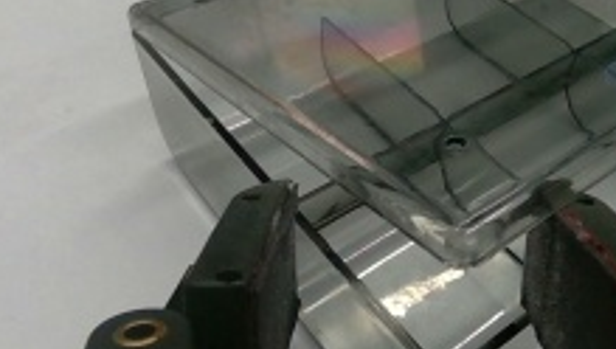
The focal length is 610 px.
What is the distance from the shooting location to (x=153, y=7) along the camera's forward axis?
0.563 feet

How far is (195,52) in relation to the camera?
0.164 meters

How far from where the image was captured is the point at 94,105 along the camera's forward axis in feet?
0.705

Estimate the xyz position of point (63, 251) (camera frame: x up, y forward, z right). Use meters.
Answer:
(-0.022, 0.175, -0.068)

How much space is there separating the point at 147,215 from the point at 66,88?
6.7 cm

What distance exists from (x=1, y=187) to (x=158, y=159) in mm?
46

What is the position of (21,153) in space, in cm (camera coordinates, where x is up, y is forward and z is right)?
(0.6, 20.0, -9.0)

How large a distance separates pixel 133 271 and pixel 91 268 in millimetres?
12

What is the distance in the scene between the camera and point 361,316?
4.23 inches

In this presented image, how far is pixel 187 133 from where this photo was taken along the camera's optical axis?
0.548ft

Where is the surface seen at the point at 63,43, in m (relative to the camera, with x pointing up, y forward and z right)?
(0.049, 0.238, -0.091)

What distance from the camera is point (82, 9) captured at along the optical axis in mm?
253

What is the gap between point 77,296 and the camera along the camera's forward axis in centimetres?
16.5

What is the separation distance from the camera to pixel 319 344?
0.152m

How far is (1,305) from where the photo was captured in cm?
16.4
